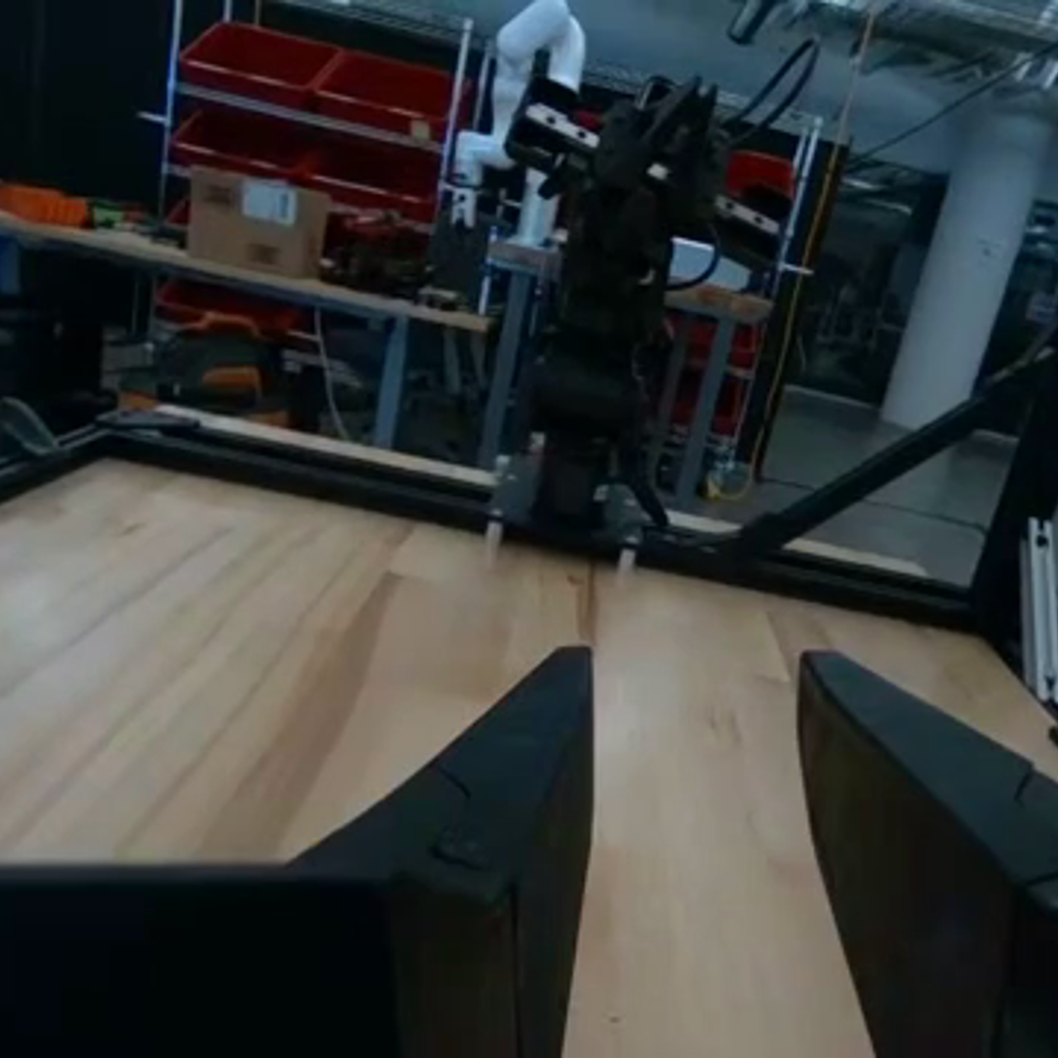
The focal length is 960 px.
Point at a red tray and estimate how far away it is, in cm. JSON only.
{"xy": [245, 60], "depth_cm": 385.3}
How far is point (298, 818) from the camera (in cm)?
38.5
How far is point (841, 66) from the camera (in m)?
5.091
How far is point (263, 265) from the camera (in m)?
2.679
